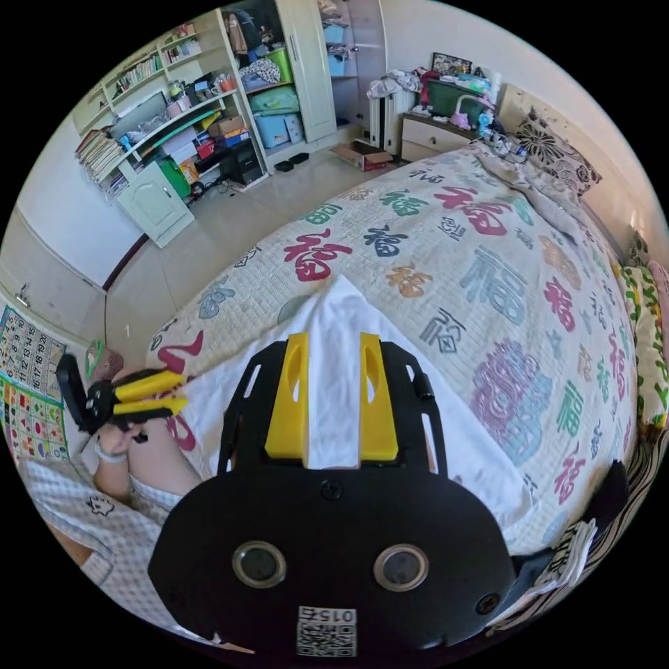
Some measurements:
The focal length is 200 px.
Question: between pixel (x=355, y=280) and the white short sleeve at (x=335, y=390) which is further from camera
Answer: Pixel (x=355, y=280).

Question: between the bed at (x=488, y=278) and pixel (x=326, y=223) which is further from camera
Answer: Pixel (x=326, y=223).

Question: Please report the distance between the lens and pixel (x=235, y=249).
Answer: 98.4 cm.

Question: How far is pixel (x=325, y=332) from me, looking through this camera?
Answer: 28.4 cm.

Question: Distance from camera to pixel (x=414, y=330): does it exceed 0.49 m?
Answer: No.

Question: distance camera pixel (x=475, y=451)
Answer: 20.2 cm.

